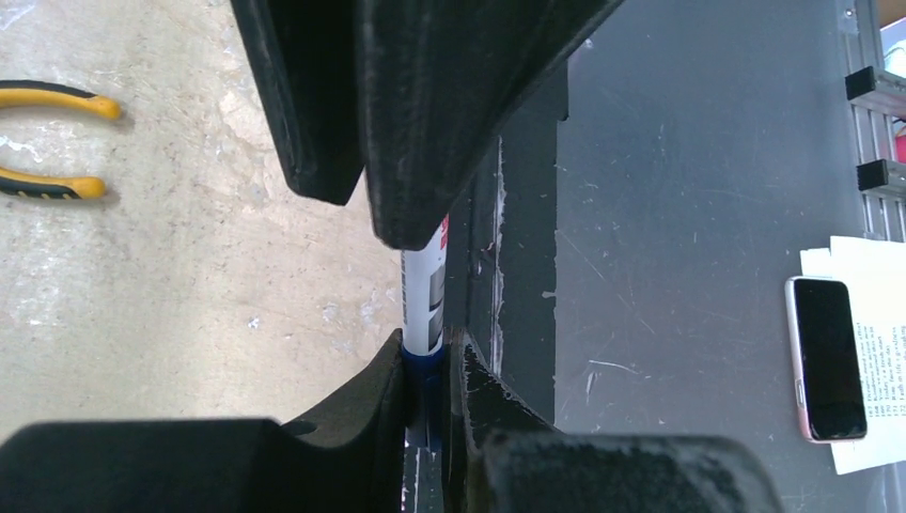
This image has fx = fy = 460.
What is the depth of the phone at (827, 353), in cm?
42.6
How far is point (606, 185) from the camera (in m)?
0.383
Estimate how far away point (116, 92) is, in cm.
27.0
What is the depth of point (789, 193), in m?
0.465
